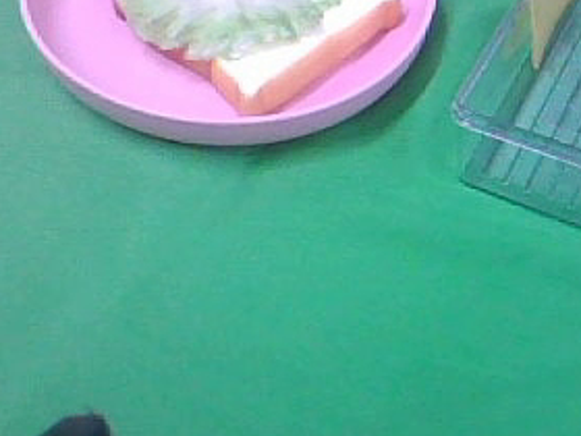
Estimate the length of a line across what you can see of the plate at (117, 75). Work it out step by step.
True size ≈ 19.9 cm
Edge pixels: (21, 3), (434, 3)
Size in the image = 434 - 21 = 413 px
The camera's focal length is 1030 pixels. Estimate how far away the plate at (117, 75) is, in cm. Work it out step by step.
Depth = focal length × true size / size in the image = 1030 × 19.9 / 413 = 49.6 cm
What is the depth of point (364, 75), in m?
0.51
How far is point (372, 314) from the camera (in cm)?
42.8
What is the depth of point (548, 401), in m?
0.41
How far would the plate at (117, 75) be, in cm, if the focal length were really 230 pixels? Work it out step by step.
Depth = focal length × true size / size in the image = 230 × 19.9 / 413 = 11.1 cm
